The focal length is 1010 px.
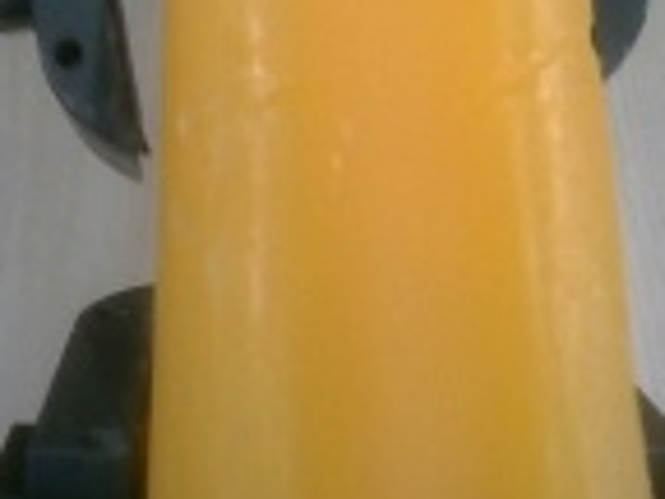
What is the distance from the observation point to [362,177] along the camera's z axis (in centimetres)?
7.6

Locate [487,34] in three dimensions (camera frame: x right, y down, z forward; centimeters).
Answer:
(1.2, -1.7, 8.1)

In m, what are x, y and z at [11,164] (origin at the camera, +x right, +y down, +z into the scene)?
(-0.069, -0.018, 0.211)

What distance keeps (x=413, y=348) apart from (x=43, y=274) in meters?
0.14

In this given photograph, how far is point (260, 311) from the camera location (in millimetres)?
72

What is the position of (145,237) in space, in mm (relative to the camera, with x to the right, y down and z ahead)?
(-39, -2, 206)

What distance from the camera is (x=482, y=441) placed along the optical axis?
70mm

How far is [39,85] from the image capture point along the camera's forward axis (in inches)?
8.65

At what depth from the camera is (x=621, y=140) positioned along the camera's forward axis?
8.78 inches

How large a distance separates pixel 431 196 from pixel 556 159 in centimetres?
1.0

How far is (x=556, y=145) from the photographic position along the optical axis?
7.9 centimetres

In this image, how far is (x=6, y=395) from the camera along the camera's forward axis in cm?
18.9

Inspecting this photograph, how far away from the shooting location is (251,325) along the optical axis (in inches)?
2.84

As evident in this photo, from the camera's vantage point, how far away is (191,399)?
7.1cm

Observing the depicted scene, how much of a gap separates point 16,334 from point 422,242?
140 millimetres

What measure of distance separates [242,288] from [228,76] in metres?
0.02
